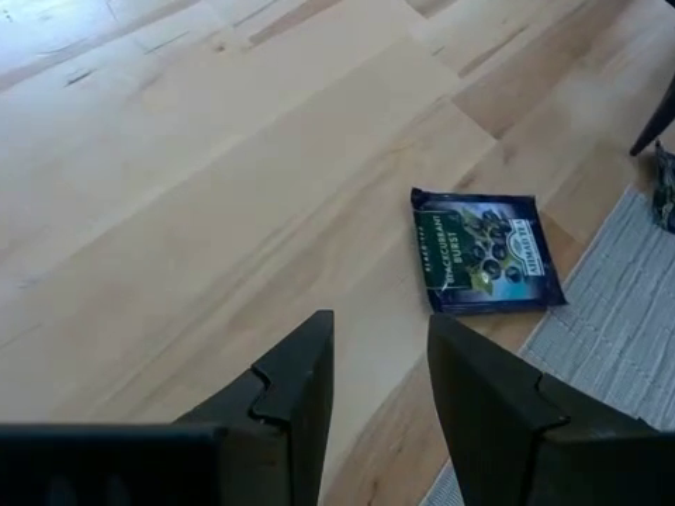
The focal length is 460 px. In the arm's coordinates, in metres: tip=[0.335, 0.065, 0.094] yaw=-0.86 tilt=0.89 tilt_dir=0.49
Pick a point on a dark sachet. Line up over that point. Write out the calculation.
Dark sachet: pixel (488, 267)
Spot straight below the gripper: (318, 407)
Offset right in the image ~ 0.080 m
Offset up in the image ~ 0.068 m
Image right, in the arm's axes = (cos(yaw), sin(yaw)) = (cos(-0.86), sin(-0.86)) = (0.652, -0.758)
Image up, in the arm's axes = (-sin(yaw), cos(yaw)) = (0.758, 0.652)
Move = offset right * image right + offset up * image up = 0.080 * (0.652, -0.758) + 0.068 * (0.758, 0.652) = (0.104, -0.016) m
Goal = tip + move = (0.335, 0.065) + (0.104, -0.016) = (0.439, 0.049) m
Length of the move = sqrt(0.104**2 + (-0.016)**2) = 0.105 m
Lined up before the move (within 0.02 m)? 0.105 >= 0.02, so no
